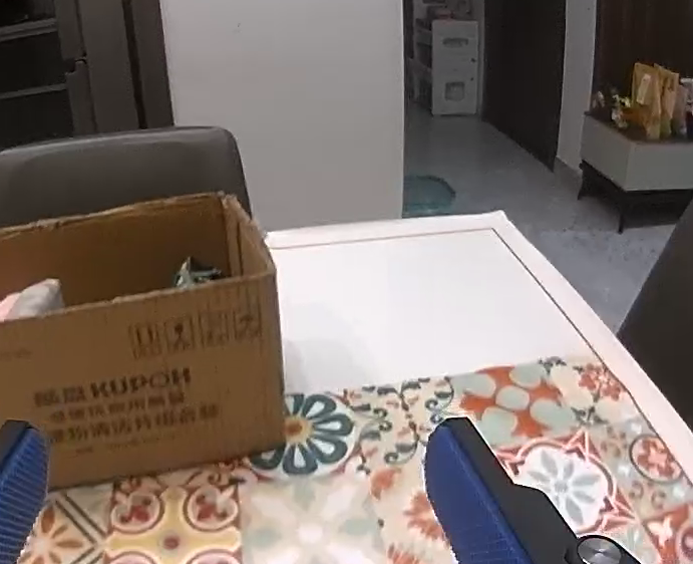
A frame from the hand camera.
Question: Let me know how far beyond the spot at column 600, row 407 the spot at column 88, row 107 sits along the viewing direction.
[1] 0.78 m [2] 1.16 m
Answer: [2] 1.16 m

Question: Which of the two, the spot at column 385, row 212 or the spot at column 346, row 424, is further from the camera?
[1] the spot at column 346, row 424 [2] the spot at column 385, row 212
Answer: [2] the spot at column 385, row 212

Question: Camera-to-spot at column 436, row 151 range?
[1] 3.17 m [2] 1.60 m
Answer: [1] 3.17 m

